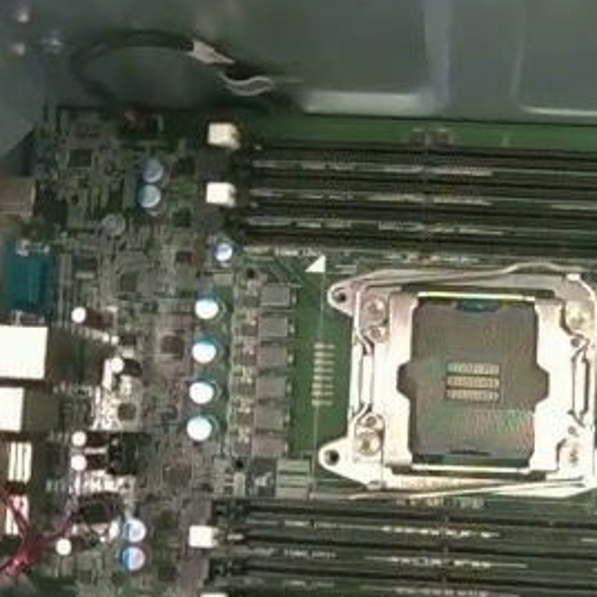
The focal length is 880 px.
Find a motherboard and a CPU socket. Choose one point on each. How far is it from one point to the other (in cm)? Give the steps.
Motherboard: pixel (410, 399), depth: about 30.3 cm
CPU socket: pixel (475, 364), depth: about 30.3 cm
Difference in the image plane: about 2.5 cm
Depth difference = 30.3 - 30.3 = 0.0 cm
Total distance = sqrt(difference in the image plane^2 + depth difference^2) = sqrt(2.5^2 + 0.0^2) = 2.5 cm
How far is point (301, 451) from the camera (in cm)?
30.7
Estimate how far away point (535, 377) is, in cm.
30.2
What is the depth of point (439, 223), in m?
0.306
